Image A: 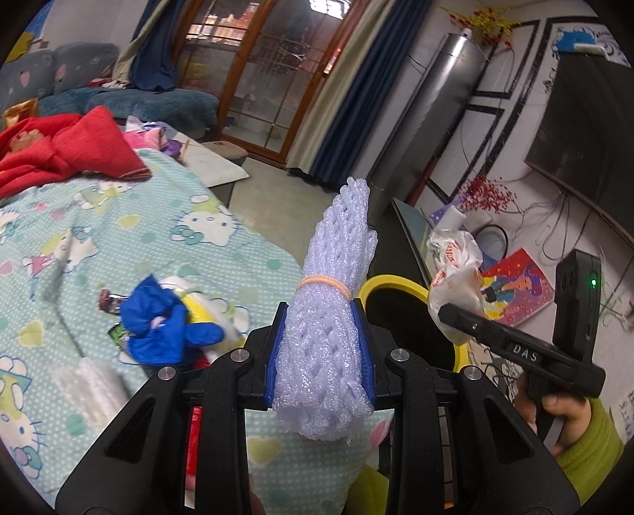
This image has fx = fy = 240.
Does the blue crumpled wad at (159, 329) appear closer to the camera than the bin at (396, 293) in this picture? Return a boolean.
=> true
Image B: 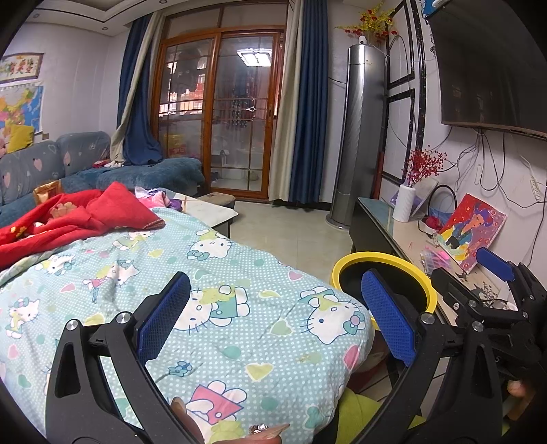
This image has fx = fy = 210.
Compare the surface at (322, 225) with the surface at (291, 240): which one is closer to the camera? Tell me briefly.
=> Looks like the surface at (291, 240).
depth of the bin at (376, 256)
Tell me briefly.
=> Somewhere near 52.3 cm.
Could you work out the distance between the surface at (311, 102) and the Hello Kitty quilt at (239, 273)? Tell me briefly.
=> It comes to 193.4 cm.
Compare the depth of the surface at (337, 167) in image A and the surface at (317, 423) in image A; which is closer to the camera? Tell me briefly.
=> The surface at (317, 423) in image A, it seems.
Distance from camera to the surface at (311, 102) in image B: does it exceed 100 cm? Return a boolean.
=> true
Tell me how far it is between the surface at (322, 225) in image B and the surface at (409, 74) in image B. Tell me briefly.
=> Straight line: 161.1 cm.
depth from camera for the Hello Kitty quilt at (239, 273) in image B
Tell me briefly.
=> 35.0 cm or so.
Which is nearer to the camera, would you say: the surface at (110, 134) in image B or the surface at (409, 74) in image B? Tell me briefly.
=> The surface at (409, 74) in image B, I think.
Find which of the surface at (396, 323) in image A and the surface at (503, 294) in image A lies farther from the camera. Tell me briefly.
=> That's the surface at (503, 294) in image A.
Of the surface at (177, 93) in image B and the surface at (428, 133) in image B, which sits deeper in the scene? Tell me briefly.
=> The surface at (177, 93) in image B is more distant.
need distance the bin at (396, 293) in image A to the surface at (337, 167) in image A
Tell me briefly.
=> Best guess: 170.4 cm.
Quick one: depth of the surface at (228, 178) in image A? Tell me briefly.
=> Maybe 76.6 cm.
